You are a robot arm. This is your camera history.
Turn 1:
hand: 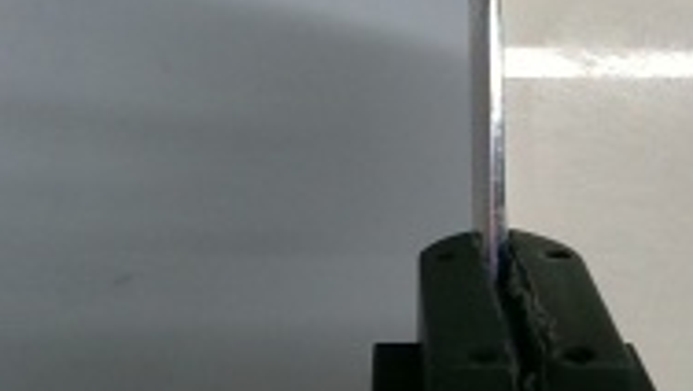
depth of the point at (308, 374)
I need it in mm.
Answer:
216mm
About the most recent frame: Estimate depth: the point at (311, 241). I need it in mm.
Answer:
238mm
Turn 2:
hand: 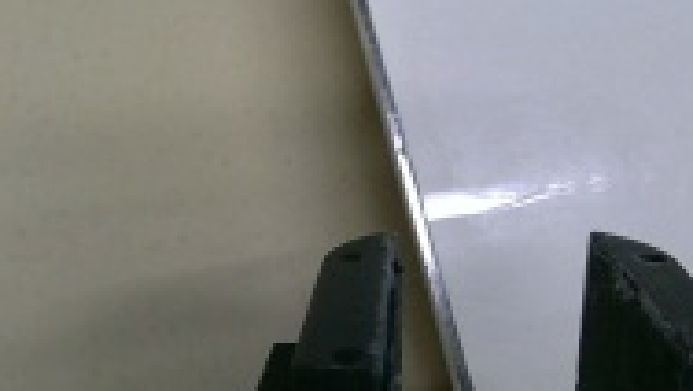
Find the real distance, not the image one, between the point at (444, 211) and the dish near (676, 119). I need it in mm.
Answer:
70mm
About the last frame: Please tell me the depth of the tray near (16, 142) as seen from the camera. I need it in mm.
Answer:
143mm
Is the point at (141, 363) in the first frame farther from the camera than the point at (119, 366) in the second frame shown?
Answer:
yes
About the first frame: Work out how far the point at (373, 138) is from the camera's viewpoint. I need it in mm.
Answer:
272mm
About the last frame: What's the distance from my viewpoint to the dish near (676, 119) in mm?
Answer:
186mm
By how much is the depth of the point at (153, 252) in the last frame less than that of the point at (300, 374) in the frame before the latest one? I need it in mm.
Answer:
76mm
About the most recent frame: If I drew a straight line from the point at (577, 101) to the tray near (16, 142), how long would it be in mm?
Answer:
115mm
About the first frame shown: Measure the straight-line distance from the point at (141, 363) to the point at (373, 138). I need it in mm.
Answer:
113mm
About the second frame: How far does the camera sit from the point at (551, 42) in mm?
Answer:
187mm
